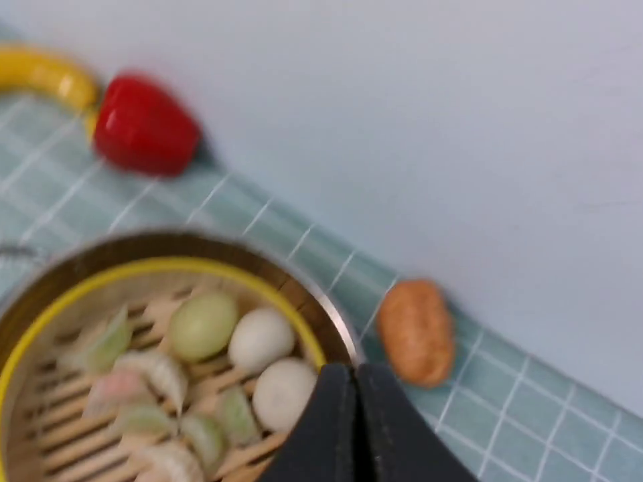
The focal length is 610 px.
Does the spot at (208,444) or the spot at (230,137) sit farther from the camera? the spot at (230,137)
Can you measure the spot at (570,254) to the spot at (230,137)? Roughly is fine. about 29 cm
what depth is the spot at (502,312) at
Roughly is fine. about 54 cm
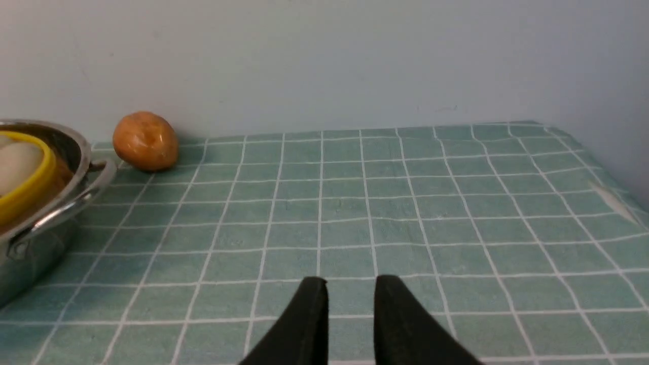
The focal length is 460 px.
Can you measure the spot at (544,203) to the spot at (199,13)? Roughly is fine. about 38 cm
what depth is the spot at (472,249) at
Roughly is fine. about 36 cm
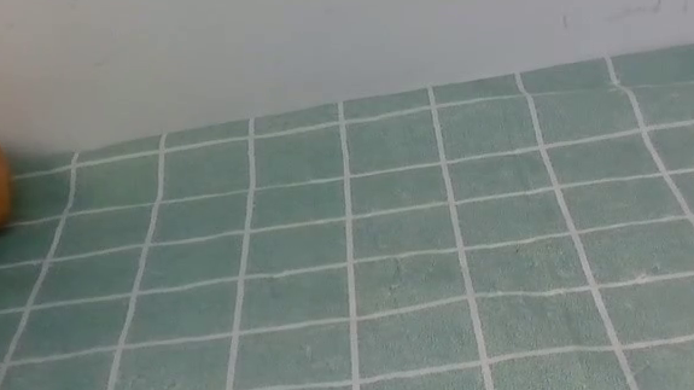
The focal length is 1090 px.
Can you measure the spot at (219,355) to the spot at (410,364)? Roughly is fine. about 7 cm
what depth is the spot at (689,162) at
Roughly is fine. about 46 cm
